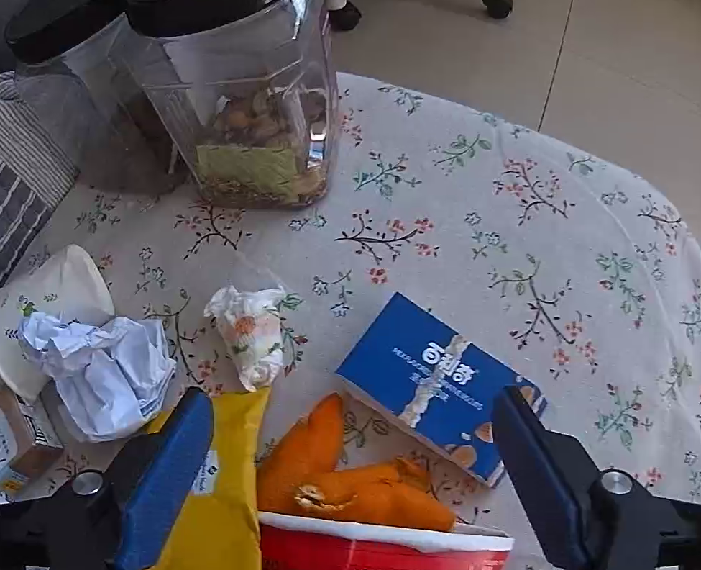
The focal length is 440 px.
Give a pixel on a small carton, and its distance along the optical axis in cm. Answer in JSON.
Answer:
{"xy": [2, 445], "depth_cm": 19.4}

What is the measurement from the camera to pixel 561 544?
0.214 ft

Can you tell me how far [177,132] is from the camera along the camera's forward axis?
22.8cm

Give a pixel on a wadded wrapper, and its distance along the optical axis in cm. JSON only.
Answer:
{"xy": [248, 335], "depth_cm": 22.3}

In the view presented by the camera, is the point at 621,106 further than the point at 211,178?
Yes

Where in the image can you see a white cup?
[24,329]

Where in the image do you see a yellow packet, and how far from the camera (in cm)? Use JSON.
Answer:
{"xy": [205, 517], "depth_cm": 15.3}

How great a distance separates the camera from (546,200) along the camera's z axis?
270 mm

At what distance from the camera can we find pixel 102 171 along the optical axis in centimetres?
28.0

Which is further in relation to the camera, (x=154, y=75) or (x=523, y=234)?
(x=523, y=234)

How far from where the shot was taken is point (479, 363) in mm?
214

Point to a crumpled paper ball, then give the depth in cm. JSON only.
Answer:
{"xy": [103, 365], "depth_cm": 20.8}

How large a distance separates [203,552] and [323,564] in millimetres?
49

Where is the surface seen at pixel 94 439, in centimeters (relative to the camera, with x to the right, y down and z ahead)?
(-13.4, 8.1, 19.4)

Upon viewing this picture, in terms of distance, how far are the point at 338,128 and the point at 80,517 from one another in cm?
27.5

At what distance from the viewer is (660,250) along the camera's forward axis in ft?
0.833

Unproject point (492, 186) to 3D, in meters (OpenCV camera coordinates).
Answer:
(0.093, -0.065, 0.276)

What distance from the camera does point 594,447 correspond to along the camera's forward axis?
208mm

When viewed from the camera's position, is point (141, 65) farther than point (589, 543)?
Yes

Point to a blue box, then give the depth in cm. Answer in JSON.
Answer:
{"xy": [427, 378], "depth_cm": 21.4}

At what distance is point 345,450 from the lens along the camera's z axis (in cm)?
22.1

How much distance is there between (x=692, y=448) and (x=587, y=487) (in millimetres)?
223

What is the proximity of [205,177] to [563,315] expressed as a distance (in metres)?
0.234
